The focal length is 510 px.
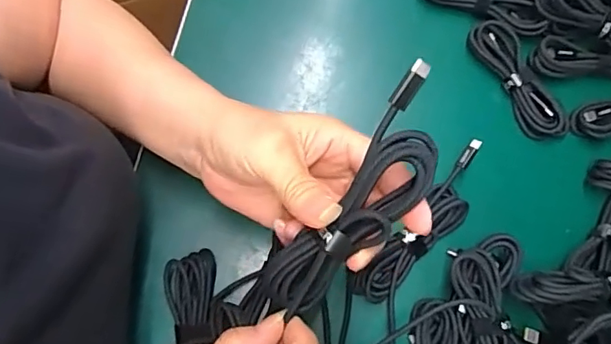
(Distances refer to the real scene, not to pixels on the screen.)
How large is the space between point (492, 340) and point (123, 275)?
255mm

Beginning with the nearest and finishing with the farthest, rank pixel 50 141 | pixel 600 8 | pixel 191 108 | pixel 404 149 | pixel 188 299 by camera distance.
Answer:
1. pixel 404 149
2. pixel 50 141
3. pixel 191 108
4. pixel 188 299
5. pixel 600 8

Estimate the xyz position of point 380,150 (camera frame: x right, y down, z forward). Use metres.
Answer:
(0.035, -0.010, 0.240)

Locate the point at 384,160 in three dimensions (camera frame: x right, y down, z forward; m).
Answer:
(0.037, -0.006, 0.240)

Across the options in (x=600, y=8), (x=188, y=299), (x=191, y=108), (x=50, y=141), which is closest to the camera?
(x=50, y=141)

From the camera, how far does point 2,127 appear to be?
0.808 feet

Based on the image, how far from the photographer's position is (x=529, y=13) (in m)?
0.44

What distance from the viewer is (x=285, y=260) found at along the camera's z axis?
0.844 feet

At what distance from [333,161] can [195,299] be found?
0.17 metres

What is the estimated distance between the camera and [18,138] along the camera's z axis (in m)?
0.25

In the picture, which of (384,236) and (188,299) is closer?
(384,236)

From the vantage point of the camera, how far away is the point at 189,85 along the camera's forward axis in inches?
12.67

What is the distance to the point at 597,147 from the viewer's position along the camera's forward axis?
16.80 inches

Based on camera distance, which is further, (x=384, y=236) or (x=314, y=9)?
(x=314, y=9)

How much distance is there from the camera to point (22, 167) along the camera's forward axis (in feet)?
0.82

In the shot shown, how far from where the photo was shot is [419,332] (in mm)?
353

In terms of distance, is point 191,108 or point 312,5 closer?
point 191,108

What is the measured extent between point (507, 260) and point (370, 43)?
226 millimetres

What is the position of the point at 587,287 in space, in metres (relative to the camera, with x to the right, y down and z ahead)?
(0.193, 0.079, 0.347)

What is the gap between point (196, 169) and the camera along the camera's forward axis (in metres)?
0.31

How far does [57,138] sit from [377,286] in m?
0.24

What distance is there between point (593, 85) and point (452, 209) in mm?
179

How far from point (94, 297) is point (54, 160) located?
8.5 centimetres
